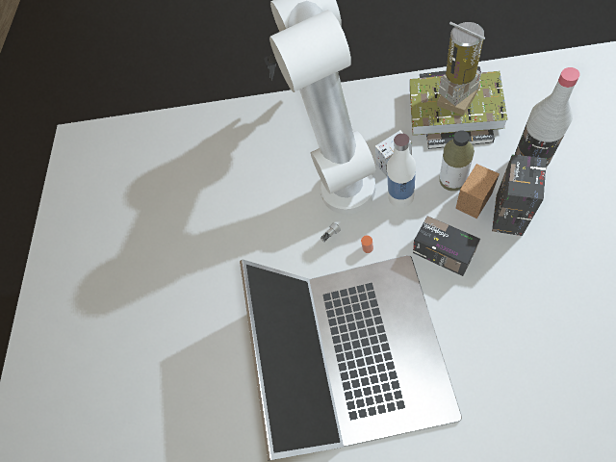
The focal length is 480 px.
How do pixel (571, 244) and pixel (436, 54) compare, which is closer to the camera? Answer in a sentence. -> It looks like pixel (571, 244) is nearer.
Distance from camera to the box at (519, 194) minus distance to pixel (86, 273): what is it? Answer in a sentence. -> Depth difference is -11.4 inches.
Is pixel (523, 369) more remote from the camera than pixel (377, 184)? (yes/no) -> No.
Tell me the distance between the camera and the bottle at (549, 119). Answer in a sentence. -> I'd estimate 35.8 inches.
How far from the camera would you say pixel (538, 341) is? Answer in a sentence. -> I'd estimate 37.2 inches.
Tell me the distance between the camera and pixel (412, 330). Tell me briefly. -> Maybe 38.7 inches.
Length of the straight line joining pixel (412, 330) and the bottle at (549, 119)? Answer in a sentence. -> My estimate is 19.2 inches.
